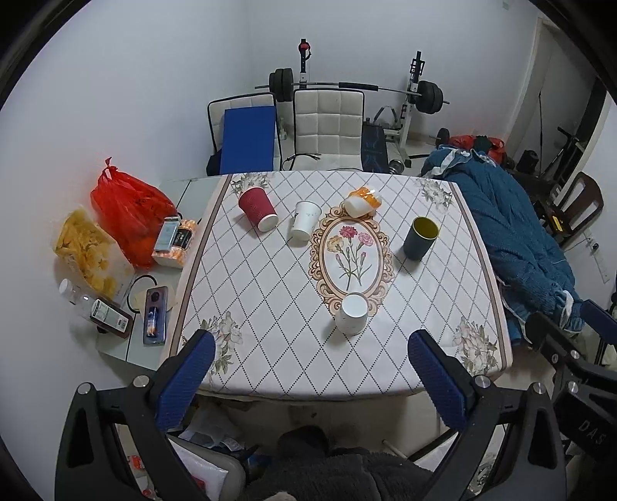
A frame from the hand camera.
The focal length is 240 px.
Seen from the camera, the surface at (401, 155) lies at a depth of 204.8 centimeters.
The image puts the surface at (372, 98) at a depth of 188.6 centimeters.
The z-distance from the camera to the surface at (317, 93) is 106.5 centimeters.
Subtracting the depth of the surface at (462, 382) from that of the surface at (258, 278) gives 50.9 centimeters.
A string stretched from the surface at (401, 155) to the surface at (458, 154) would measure 68.4 centimeters.
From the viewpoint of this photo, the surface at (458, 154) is 145.4 centimeters away.
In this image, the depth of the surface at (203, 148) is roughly 114.3 centimeters.
